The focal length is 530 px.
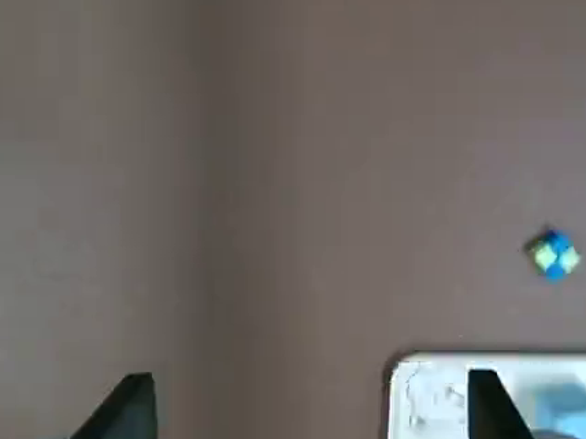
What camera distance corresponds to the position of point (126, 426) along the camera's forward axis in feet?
0.42

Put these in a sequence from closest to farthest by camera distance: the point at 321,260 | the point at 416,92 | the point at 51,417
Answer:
1. the point at 416,92
2. the point at 321,260
3. the point at 51,417

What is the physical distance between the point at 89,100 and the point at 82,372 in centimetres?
31.5

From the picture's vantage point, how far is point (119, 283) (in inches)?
24.87

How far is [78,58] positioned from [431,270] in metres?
0.46

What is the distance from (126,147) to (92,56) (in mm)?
103

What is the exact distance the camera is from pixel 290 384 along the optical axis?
0.64m

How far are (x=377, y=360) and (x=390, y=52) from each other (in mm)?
358

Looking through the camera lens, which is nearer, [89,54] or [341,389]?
[89,54]

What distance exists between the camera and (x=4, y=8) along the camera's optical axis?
1.915 ft

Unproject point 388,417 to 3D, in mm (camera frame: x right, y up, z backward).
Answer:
(116, -239, -644)

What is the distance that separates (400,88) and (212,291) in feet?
1.04

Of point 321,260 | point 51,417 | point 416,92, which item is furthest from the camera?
point 51,417

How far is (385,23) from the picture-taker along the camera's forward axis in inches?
22.22

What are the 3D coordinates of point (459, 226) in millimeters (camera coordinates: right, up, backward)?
(193, -8, -600)

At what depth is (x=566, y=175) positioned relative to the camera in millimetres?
584

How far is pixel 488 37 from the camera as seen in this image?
561 mm

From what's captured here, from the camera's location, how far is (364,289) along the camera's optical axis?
24.37 inches

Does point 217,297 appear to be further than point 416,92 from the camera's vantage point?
Yes

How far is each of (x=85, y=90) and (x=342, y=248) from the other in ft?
1.09

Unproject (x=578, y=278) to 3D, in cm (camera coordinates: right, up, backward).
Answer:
(34.0, -7.1, -60.5)

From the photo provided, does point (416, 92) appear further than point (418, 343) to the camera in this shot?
No

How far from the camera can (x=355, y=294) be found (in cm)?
62.1
